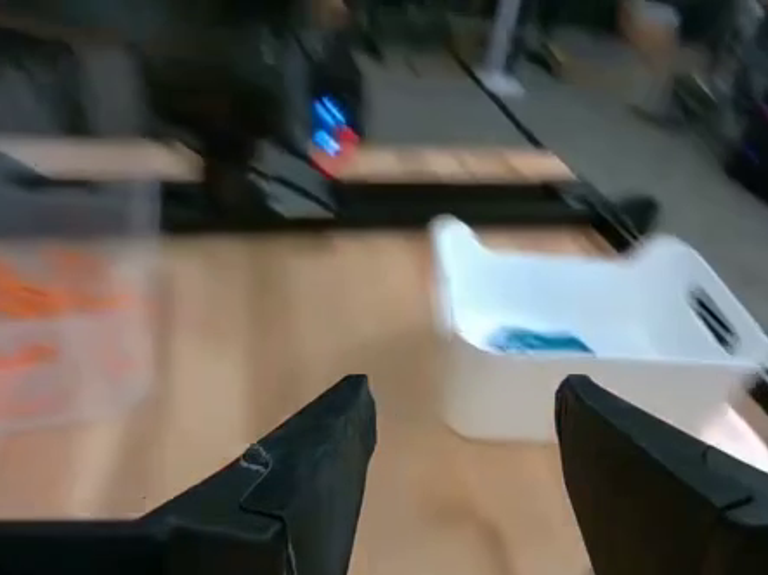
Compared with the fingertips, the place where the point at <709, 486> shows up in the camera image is lower.
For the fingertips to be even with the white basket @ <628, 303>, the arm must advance 0.320 m.
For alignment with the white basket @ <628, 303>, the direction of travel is right.
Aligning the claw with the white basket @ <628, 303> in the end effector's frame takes 0.151 m to the right and 0.097 m down.
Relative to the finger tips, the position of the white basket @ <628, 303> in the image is higher.
